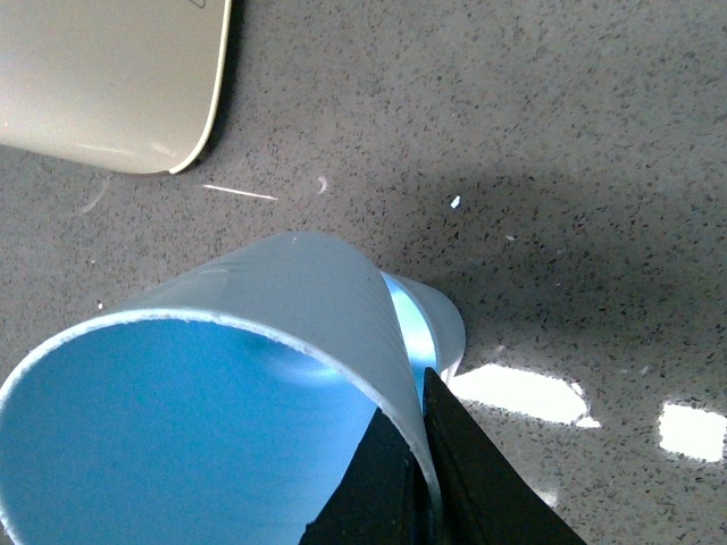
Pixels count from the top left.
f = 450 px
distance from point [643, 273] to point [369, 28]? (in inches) 7.8 inches
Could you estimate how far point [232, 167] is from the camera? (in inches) 12.0 inches
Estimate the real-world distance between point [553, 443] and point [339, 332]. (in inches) 7.4 inches
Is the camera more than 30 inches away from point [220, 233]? no
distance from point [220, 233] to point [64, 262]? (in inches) 7.0 inches
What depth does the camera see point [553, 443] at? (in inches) 8.7 inches
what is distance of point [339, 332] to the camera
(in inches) 3.0 inches
